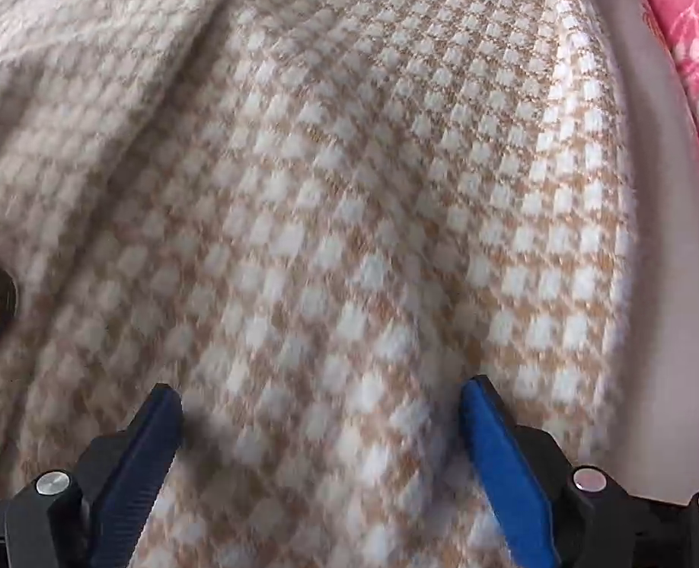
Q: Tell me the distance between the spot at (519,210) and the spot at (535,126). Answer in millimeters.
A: The distance is about 36 millimeters.
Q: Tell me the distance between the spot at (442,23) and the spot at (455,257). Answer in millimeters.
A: The distance is about 107 millimeters.
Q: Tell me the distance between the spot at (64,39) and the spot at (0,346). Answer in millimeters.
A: The distance is about 139 millimeters.
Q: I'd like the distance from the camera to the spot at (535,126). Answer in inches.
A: Its depth is about 5.7 inches.
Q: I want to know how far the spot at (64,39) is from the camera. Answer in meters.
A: The camera is 0.159 meters from the spot at (64,39).
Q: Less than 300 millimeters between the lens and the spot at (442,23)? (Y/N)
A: Y
